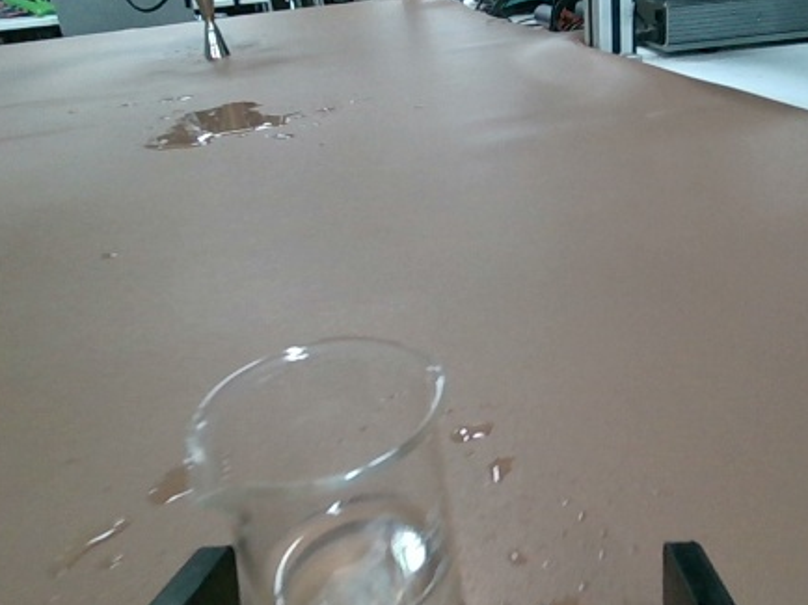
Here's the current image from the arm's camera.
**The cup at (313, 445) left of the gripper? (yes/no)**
yes

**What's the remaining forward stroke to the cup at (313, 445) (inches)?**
2.4

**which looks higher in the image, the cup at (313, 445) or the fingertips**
the cup at (313, 445)

